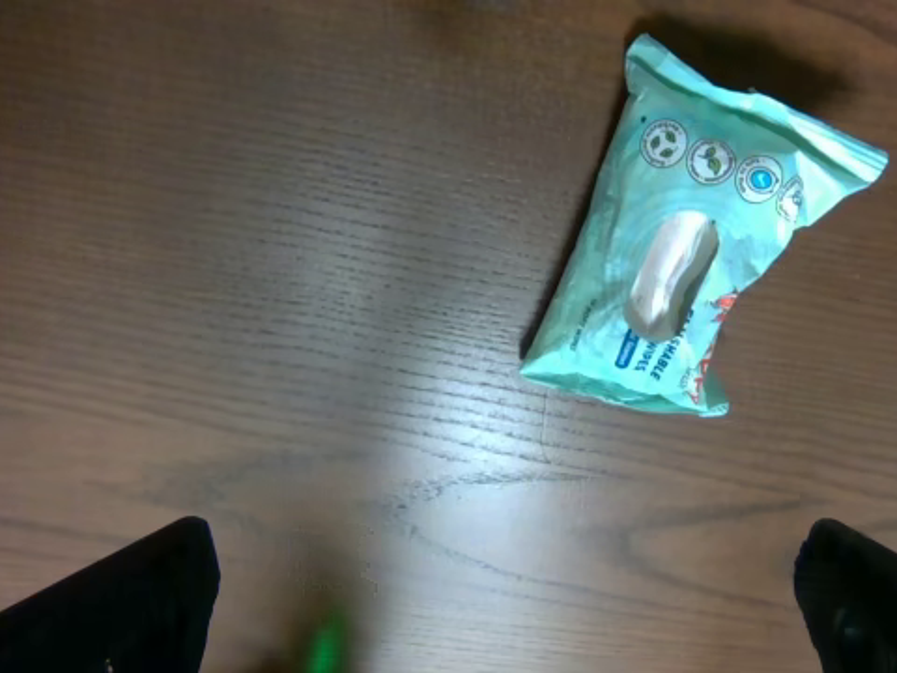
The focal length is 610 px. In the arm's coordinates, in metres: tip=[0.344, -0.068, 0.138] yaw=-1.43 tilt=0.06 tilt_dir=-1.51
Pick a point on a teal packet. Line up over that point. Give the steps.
Teal packet: at (727, 169)
Going straight down, the gripper lands at: (479, 250)
Gap right in the picture ≈ 0.074 m
Gap up in the picture ≈ 0.038 m
Picture right, in the arm's axes = (cos(yaw), sin(yaw)) = (cos(-1.43), sin(-1.43)) = (0.140, -0.990)
Picture up, in the arm's axes = (-sin(yaw), cos(yaw)) = (0.990, 0.140)
Move = gap right · picture right + gap up · picture up = 0.074 · (0.140, -0.990) + 0.038 · (0.990, 0.140) = (0.048, -0.068) m
Target = tip + move = (0.344, -0.068) + (0.048, -0.068) = (0.392, -0.136) m
Length of the move = √(0.048² + (-0.068)²) = 0.083 m
Already lined up (within 0.02 m)? 0.083 ≥ 0.02, so no
